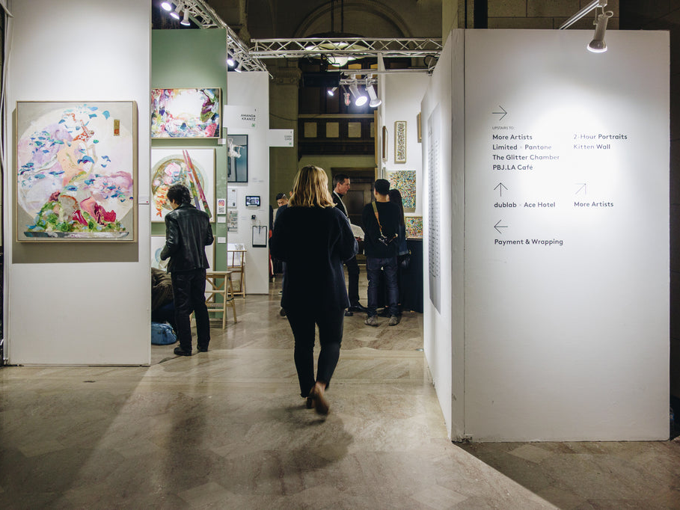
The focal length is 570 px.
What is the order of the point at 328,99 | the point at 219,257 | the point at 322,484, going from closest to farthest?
the point at 322,484, the point at 219,257, the point at 328,99

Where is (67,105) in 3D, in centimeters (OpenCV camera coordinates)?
(-230, -127, 474)

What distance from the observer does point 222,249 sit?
7.20 metres

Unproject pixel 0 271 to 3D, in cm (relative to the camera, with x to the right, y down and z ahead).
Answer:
(-288, 14, 475)

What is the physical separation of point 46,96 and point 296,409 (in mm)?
3385

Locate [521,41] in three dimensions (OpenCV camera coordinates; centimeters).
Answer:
(98, -115, 309)

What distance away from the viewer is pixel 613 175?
124 inches

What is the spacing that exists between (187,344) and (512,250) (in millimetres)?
3299

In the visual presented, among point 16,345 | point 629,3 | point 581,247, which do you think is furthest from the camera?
point 16,345

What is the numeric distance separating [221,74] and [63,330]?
3.73 meters

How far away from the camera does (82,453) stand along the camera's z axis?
300cm

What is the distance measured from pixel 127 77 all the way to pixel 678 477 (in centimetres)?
472

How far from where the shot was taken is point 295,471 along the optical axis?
2808 millimetres

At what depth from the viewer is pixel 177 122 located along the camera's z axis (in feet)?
22.7

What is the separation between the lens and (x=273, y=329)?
256 inches

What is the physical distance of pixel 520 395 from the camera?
3172 millimetres

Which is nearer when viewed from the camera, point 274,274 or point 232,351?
point 232,351

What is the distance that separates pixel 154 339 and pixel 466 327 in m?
3.68

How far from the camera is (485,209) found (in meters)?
3.12

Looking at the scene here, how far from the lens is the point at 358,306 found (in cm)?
774

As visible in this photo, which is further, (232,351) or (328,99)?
(328,99)

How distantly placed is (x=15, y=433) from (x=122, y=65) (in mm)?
3035

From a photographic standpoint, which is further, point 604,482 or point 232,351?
point 232,351
